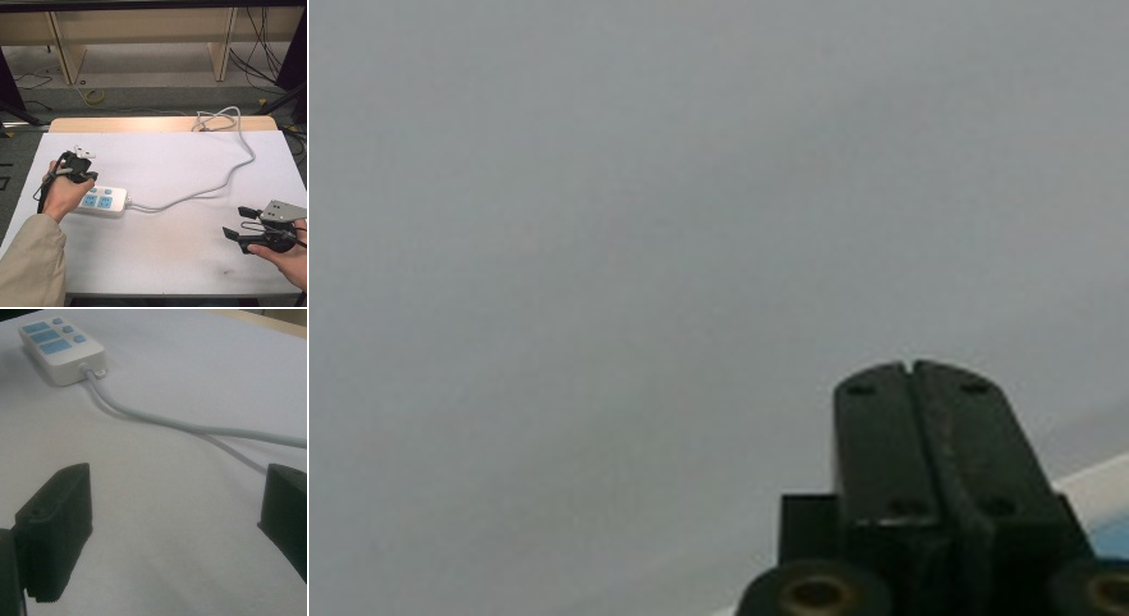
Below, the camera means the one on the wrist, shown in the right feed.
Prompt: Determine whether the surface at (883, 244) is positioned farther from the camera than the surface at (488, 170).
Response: nope

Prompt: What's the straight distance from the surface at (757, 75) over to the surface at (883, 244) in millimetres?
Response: about 57 mm

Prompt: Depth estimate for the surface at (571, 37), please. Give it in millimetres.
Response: about 251 mm

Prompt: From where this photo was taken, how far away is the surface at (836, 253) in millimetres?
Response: about 206 mm

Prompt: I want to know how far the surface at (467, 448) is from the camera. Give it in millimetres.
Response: about 203 mm

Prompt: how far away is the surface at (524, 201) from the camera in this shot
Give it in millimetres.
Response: about 230 mm

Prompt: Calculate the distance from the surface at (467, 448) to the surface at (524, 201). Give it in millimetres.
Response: about 61 mm

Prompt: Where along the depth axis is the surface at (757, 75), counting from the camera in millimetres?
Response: about 233 mm

